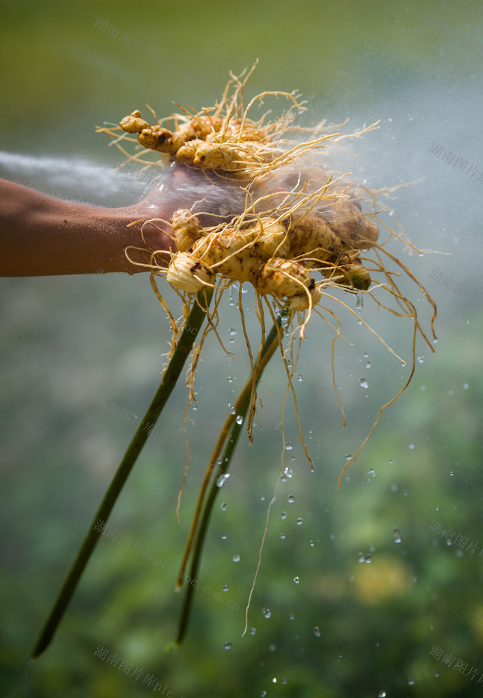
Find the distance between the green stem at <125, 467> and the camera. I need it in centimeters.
56.4 cm

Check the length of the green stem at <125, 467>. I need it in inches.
13.0 in

